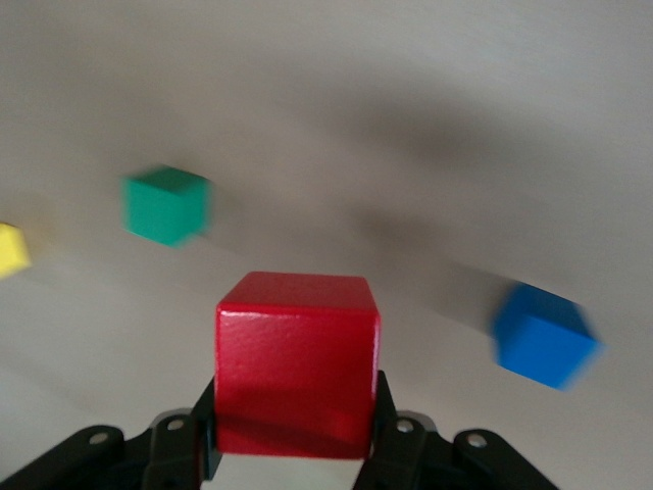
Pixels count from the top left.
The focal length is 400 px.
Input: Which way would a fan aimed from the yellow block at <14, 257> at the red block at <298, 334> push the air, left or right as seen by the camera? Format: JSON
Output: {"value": "right"}
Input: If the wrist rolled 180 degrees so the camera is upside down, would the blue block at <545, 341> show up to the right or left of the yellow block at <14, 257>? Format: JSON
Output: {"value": "left"}
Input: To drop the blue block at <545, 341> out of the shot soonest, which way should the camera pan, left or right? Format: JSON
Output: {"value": "left"}
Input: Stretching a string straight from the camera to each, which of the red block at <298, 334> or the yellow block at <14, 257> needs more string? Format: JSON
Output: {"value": "the yellow block"}
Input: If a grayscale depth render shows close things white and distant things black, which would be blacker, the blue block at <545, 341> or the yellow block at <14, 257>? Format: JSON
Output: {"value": "the yellow block"}
